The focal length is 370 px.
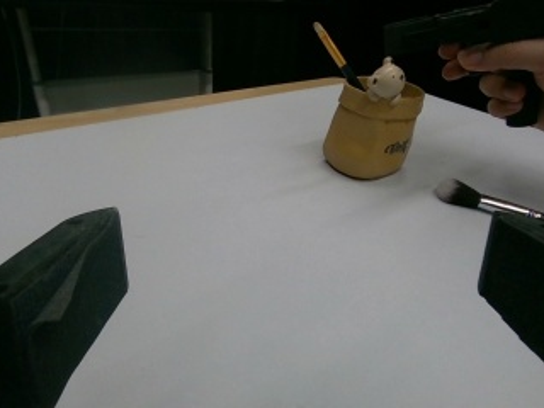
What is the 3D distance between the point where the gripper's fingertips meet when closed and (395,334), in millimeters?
124

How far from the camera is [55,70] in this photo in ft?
4.75

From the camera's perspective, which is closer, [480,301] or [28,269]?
[28,269]

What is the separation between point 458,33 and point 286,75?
1.59 metres

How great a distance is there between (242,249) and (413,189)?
0.18 m

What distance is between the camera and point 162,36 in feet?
5.33

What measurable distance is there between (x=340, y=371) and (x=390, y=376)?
0.96 inches

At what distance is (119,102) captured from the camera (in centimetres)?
166.3

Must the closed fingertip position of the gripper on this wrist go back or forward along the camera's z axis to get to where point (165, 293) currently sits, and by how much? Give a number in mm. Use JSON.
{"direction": "forward", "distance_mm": 96}

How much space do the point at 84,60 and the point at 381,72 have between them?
5.117 ft

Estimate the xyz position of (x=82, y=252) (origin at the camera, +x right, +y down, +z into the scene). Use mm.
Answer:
(-36, 9, 70)

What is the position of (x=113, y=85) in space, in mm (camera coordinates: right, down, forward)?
(-700, -520, 1609)

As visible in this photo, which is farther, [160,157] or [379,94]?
[160,157]

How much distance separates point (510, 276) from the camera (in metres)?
0.08

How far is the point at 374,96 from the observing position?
0.30 metres

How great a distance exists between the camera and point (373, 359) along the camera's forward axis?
0.19 metres

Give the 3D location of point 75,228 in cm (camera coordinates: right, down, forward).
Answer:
(-4.1, 0.5, 7.6)

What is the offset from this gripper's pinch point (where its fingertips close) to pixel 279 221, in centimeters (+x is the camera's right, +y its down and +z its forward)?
(-0.3, 0.6, 16.6)

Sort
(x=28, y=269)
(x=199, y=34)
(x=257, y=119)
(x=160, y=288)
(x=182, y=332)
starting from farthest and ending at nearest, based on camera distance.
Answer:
(x=199, y=34) → (x=257, y=119) → (x=160, y=288) → (x=182, y=332) → (x=28, y=269)

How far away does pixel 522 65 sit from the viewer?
28.2 centimetres

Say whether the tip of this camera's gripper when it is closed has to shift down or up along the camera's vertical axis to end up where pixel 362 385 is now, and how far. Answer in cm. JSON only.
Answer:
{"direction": "down", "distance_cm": 7.8}

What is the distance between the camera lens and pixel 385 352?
0.19 metres

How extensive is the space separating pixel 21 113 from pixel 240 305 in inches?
65.10

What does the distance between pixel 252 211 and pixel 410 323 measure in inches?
5.39

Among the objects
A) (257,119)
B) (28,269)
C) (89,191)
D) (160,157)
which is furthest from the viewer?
(257,119)

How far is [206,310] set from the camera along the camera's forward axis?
202mm

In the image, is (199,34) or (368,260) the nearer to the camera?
(368,260)
